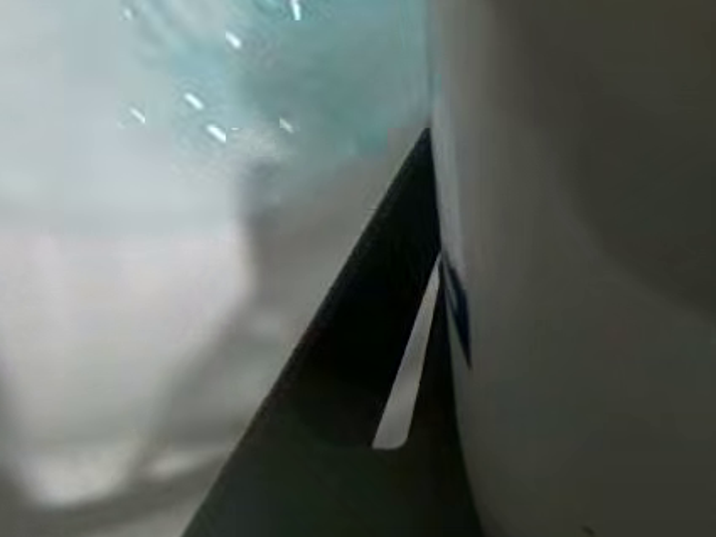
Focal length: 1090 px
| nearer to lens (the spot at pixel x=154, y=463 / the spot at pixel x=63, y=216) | The spot at pixel x=154, y=463. |
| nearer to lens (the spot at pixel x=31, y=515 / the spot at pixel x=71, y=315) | The spot at pixel x=31, y=515. |
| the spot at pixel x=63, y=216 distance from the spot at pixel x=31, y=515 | 0.129 meters. |
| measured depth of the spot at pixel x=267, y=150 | 0.442 meters. |
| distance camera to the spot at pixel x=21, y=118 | 0.447 meters. |
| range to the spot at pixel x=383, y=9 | 0.444 meters. |
